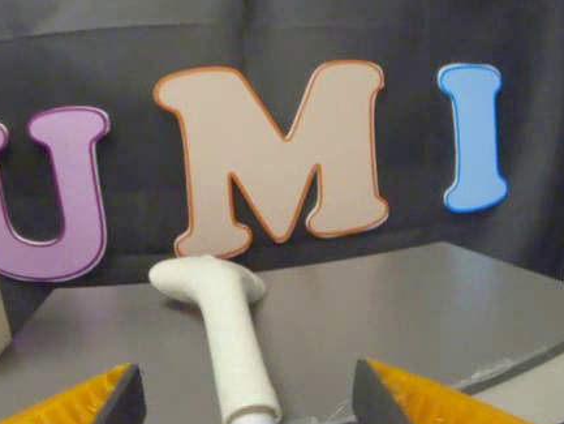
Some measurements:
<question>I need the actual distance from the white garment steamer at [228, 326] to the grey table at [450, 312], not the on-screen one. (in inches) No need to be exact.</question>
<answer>8 inches.</answer>
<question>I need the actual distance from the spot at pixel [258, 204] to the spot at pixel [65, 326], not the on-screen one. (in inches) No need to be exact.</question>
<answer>14 inches.</answer>
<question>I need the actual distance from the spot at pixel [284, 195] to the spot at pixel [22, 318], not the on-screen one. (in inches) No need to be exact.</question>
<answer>20 inches.</answer>
